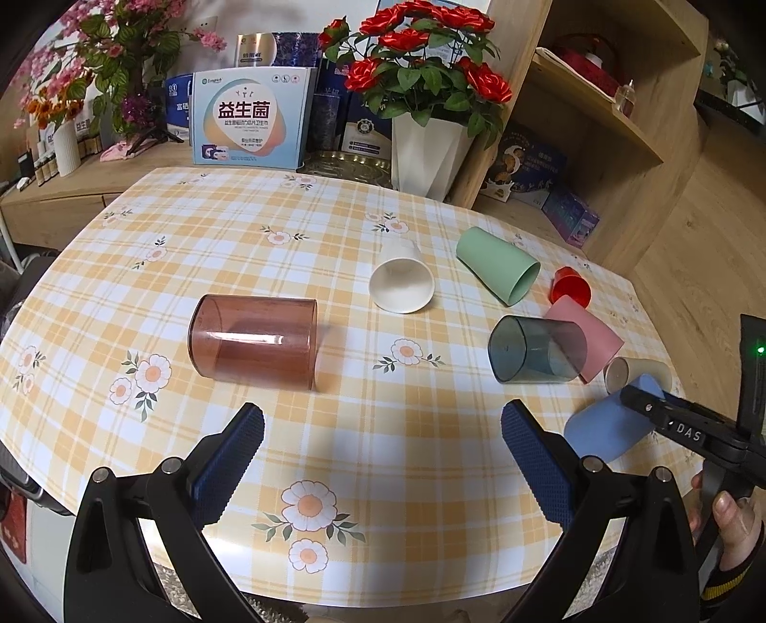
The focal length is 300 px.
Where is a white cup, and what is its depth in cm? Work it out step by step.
Location: (402, 284)
Endpoints: (375, 267), (435, 288)
Apparent size = √((435 - 375)² + (288 - 267)²) = 64 px
Real size ≈ 6.3 cm
Distance from the camera = focal length · real size / apparent size = 300 · 6.3 / 64 = 29.5 cm
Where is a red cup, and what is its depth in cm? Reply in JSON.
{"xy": [568, 282], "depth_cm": 38.3}
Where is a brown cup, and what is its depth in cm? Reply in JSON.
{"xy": [248, 340], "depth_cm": 18.4}
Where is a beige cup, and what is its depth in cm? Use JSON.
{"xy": [623, 371], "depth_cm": 28.5}
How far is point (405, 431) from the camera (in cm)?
22.6
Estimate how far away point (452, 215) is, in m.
0.503
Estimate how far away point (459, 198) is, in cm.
54.2
